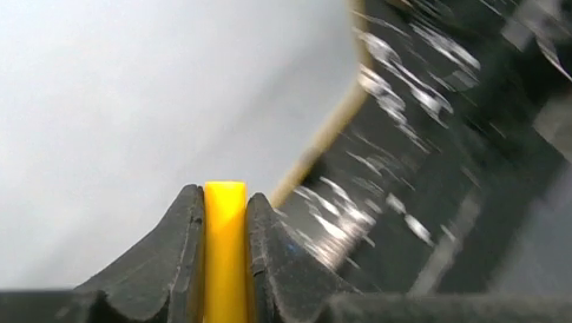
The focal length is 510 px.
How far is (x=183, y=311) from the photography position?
7.6 centimetres

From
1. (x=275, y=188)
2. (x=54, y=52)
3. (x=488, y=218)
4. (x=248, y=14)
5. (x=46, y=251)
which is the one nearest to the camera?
(x=54, y=52)

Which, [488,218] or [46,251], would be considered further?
[488,218]

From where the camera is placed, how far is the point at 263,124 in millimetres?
356

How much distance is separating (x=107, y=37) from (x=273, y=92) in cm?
14.0

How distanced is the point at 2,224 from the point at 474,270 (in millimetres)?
406

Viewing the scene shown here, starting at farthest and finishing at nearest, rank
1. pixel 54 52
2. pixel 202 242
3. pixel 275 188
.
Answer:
1. pixel 275 188
2. pixel 54 52
3. pixel 202 242

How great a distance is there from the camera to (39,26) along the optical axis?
0.204 meters

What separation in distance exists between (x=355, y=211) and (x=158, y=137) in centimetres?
24.0

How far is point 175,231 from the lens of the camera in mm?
105

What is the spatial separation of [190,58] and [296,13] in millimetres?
94

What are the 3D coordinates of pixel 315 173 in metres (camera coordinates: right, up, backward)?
(0.025, -0.011, -0.472)

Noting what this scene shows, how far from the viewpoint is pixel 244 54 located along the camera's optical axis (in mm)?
311

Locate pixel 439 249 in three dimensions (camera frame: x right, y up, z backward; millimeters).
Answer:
(138, -80, -486)

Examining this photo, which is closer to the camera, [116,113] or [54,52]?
[54,52]

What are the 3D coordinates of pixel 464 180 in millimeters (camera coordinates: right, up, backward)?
(172, -18, -517)

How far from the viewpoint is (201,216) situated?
0.394 ft

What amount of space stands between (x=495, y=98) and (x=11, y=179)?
48.8 centimetres

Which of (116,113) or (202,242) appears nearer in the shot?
(202,242)

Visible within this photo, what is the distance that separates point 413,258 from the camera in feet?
1.559

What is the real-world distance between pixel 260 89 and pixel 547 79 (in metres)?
0.372

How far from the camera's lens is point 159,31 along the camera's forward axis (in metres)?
0.253

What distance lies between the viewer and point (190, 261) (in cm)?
9.2
